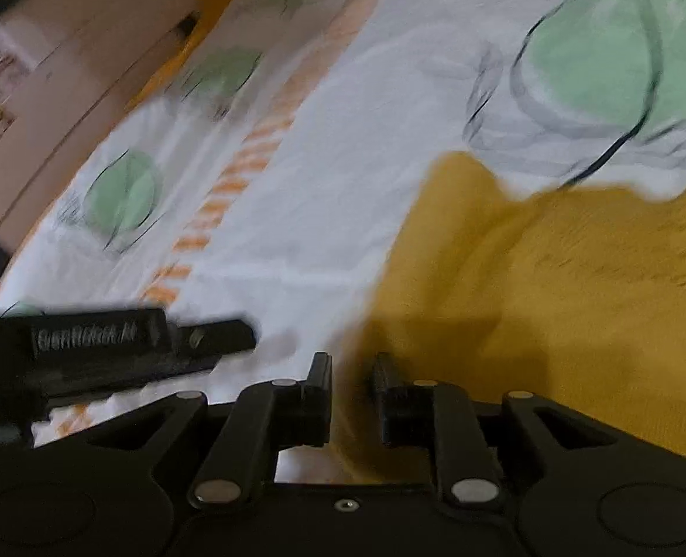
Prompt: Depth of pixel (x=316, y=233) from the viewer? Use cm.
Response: About 33.0 centimeters.

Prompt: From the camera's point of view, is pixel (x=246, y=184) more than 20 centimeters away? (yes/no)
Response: Yes.

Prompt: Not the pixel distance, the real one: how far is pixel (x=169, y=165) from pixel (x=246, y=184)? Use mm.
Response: Approximately 208 millimeters.

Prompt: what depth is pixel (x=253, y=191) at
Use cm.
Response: Somewhere near 42.9 centimeters.

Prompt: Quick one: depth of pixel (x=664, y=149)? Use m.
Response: Pixel (x=664, y=149) sits about 0.197 meters away.

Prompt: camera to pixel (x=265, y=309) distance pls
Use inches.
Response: 12.1 inches from the camera.

